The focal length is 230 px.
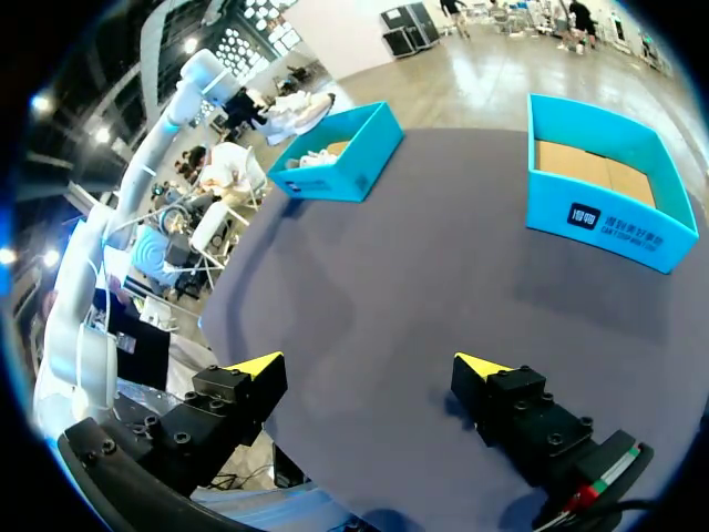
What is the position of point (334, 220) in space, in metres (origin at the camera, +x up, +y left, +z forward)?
(0.145, 0.100, 0.628)

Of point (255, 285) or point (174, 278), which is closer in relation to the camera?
point (255, 285)

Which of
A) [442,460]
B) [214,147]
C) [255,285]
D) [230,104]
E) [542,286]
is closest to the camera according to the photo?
[442,460]

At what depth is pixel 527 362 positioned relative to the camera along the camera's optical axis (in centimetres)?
27.7

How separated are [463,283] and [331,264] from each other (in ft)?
1.021

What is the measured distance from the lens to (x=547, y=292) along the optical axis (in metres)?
0.303

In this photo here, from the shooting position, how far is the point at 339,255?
0.558 meters

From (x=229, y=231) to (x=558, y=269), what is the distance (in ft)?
12.028

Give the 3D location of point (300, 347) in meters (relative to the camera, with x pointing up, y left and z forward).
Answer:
(-0.171, 0.158, 0.496)

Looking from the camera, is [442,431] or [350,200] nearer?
[442,431]

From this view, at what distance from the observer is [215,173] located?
176.7 cm

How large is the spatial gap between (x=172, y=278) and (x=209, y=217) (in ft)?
5.502

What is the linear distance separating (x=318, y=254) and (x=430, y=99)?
277.5 centimetres

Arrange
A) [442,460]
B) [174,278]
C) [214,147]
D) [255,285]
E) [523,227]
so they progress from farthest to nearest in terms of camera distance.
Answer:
[174,278] → [214,147] → [255,285] → [523,227] → [442,460]

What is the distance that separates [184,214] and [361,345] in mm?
3282

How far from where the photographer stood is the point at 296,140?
2.432 feet

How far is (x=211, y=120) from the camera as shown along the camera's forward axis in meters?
4.761

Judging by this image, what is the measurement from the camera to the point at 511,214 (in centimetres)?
39.0

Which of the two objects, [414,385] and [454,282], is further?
[454,282]

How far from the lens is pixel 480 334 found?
336 mm

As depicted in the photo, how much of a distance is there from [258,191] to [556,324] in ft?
8.254

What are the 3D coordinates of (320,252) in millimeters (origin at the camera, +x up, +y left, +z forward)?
(53, 129, 594)

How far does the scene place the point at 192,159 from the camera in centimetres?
156.4
